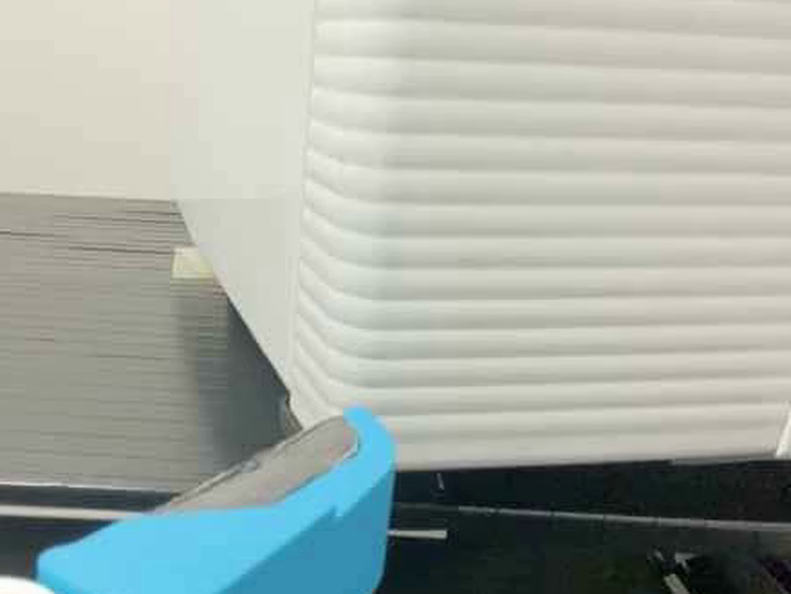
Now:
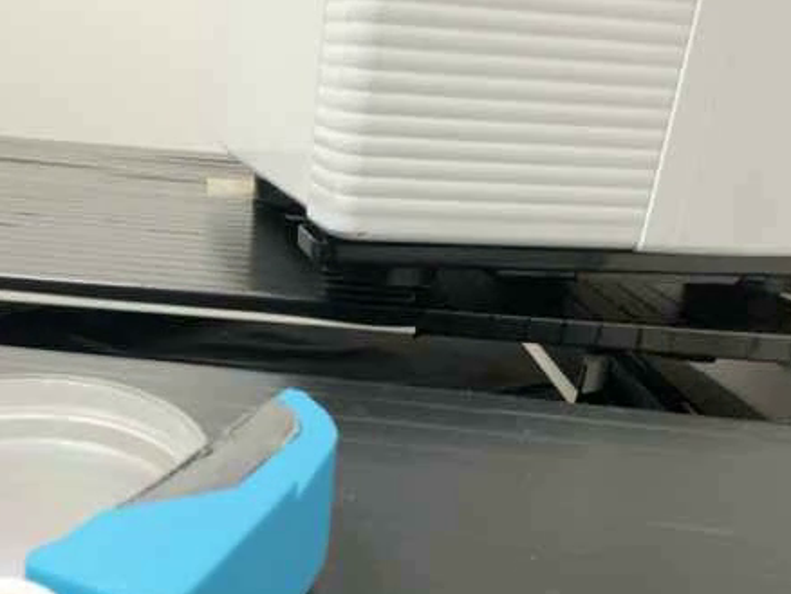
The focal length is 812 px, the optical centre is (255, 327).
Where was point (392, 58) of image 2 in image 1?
[425, 224]
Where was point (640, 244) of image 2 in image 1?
[779, 450]
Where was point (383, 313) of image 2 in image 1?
[407, 512]
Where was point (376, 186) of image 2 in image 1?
[402, 403]
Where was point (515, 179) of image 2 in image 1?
[606, 379]
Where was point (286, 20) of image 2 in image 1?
[256, 116]
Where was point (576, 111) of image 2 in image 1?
[697, 281]
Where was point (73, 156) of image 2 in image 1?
[15, 216]
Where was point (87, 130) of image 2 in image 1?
[36, 177]
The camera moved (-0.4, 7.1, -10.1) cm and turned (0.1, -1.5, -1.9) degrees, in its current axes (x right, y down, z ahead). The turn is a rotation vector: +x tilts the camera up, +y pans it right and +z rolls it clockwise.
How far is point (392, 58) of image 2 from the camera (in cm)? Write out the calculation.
Match in image 1: (425, 224)
Lens distortion: small
With the camera's turn undone = (425, 224) rotated by (-0.1, 1.5, 1.9) degrees = (451, 231)
Shift in y = 231 − 58 = 173 px
Pixels from centre = 231 − 327 = -96 px
Depth = (focal length × move down − pixels from centre × move ahead) / shift = (812 × 7.1 − (-96) × (-10.1)) / 173 = (5765.2 − 969.6) / 173 = 4795.6 / 173 = 27.7 cm
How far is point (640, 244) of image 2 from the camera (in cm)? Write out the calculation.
Match in image 1: (779, 450)
Lens distortion: small
With the camera's turn undone = (779, 450) rotated by (-0.1, 1.5, 1.9) degrees = (805, 472)
Shift in y = 472 − 244 = 228 px
Pixels from centre = 472 − 327 = 145 px
Depth = (focal length × move down − pixels from centre × move ahead) / shift = (812 × 7.1 − 145 × (-10.1)) / 228 = (5765.2 − (-1464.5)) / 228 = 7229.7 / 228 = 31.7 cm
